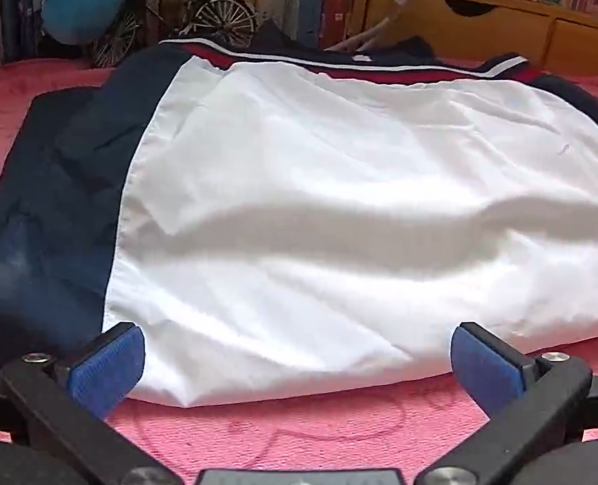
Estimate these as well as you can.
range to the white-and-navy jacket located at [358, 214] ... 8.6 inches
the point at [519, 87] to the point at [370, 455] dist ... 11.2 inches
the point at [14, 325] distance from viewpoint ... 6.8 inches
